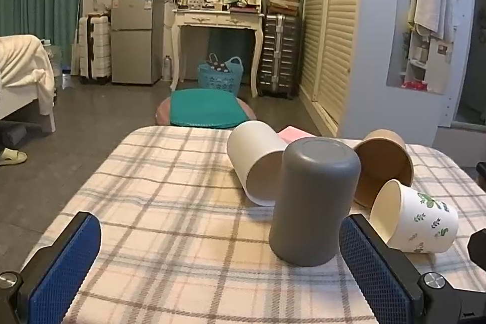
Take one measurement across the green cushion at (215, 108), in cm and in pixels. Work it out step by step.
Actual size ≈ 18.7 cm
Edge pixels: (170, 106), (243, 110)
Apparent size = √((243 − 170)² + (110 − 106)²) = 73 px
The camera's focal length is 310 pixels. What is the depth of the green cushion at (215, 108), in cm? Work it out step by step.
Distance = focal length × actual size ÷ apparent size = 310 × 18.7 ÷ 73 = 79.4 cm
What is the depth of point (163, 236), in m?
0.284
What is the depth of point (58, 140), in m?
1.617
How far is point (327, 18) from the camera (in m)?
1.952
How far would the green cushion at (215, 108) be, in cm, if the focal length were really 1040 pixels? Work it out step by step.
Distance = focal length × actual size ÷ apparent size = 1040 × 18.7 ÷ 73 = 266.4 cm
